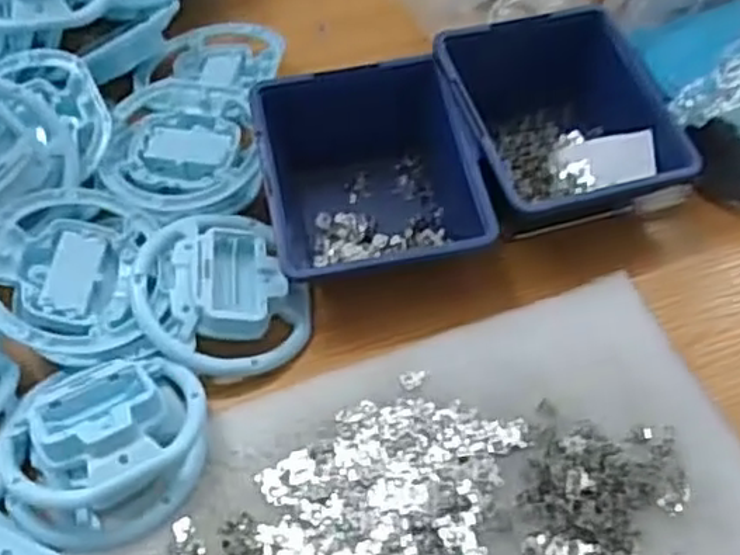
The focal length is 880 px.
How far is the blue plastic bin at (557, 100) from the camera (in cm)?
54.0
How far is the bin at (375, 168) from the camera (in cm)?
52.6
